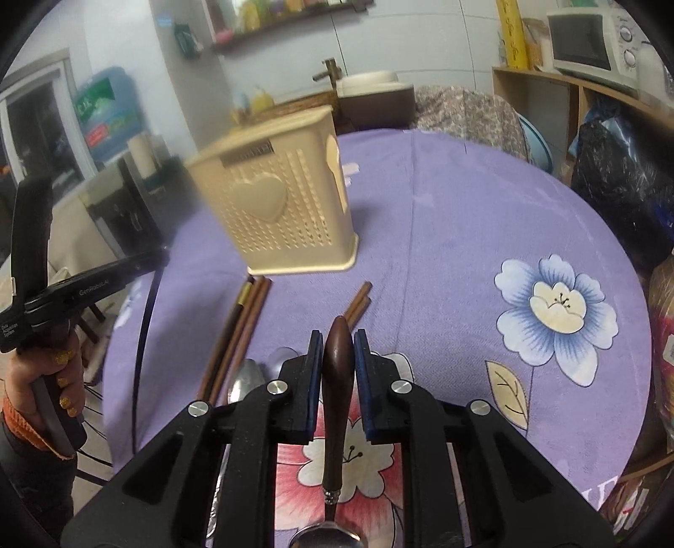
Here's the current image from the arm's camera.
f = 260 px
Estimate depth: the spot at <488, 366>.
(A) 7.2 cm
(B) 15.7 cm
(B) 15.7 cm
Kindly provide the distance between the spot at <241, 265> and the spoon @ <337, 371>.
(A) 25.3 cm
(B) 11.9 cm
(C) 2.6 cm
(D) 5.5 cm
(A) 25.3 cm
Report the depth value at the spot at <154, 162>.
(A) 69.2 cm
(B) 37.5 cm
(A) 69.2 cm
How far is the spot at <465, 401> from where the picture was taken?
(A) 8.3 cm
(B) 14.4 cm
(B) 14.4 cm
